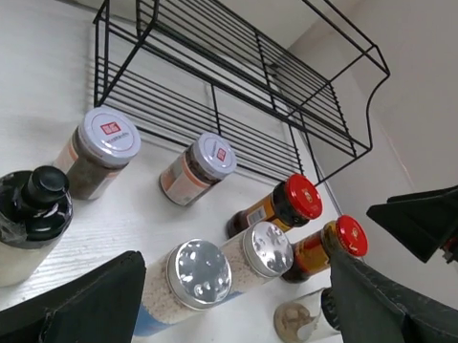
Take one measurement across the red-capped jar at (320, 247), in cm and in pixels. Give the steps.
Real size ≈ 5.3 cm
Edge pixels: (314, 233), (328, 267)
Size in pixels = √((328 − 314)² + (267 − 233)²) = 37 px
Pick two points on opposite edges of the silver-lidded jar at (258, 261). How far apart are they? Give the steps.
Real size ≈ 5.6 cm
Edge pixels: (243, 231), (268, 281)
Size in pixels = √((268 − 243)² + (281 − 231)²) = 56 px
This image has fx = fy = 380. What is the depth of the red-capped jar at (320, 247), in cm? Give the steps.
Distance from the camera = focal length × real size ÷ size in pixels = 380 × 5.3 ÷ 37 = 54.4 cm
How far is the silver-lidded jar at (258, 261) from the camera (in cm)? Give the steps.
Distance from the camera = focal length × real size ÷ size in pixels = 380 × 5.6 ÷ 56 = 38.0 cm
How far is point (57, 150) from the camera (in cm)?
42.7
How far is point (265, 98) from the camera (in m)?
0.837
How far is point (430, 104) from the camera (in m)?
0.761
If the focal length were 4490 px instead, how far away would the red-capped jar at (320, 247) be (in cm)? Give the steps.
Distance from the camera = focal length × real size ÷ size in pixels = 4490 × 5.3 ÷ 37 = 643.2 cm
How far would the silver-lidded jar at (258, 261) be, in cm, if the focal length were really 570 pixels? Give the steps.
Distance from the camera = focal length × real size ÷ size in pixels = 570 × 5.6 ÷ 56 = 57.0 cm
